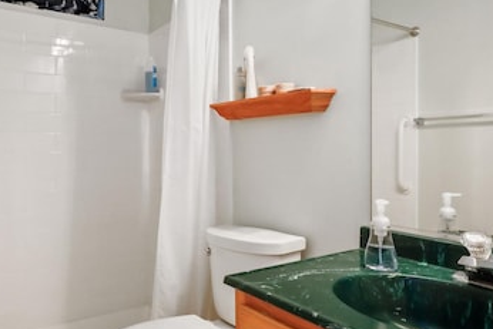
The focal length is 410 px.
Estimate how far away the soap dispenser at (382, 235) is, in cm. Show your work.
Opposite edges: (375, 199), (383, 271)
True size ≈ 19.4 cm
Size in the image = √((383 − 375)² + (271 − 199)²) = 72 px
Depth = focal length × true size / size in the image = 410 × 19.4 / 72 = 110.5 cm
